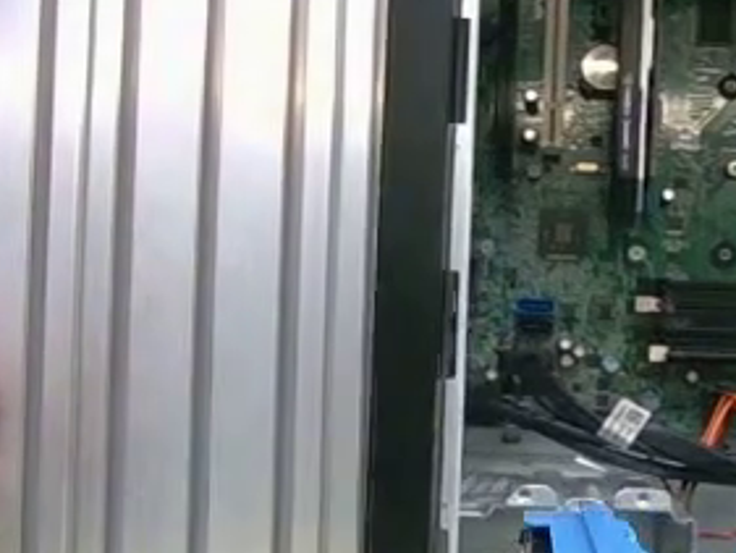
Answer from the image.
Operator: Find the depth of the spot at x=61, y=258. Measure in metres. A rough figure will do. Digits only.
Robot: 0.52
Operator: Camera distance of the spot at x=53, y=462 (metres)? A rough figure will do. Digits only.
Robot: 0.51
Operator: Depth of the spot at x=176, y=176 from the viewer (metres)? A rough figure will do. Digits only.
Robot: 0.51
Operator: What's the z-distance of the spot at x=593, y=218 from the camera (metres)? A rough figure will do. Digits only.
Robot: 0.45
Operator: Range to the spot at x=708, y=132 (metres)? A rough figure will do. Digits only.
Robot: 0.45
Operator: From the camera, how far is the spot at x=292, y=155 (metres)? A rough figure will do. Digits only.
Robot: 0.50
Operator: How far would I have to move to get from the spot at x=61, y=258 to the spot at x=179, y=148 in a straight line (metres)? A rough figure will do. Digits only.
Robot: 0.08
